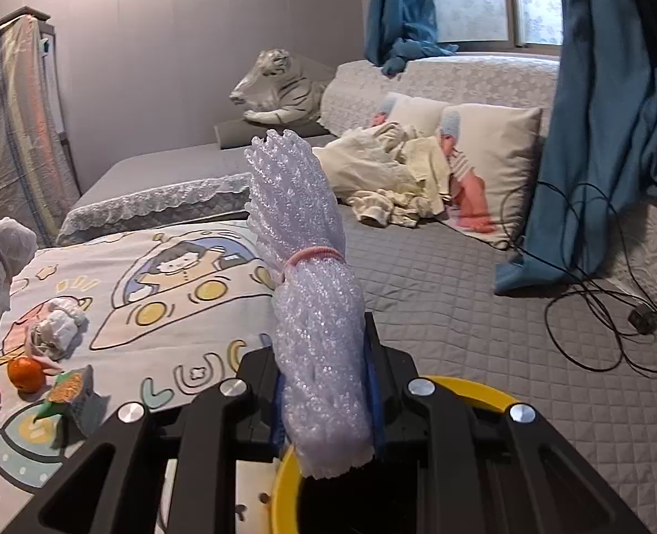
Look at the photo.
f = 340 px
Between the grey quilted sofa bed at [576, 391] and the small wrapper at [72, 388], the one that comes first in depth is the small wrapper.
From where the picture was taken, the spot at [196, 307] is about forty-one centimetres away.
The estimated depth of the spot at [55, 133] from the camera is one hundred forty-one centimetres.
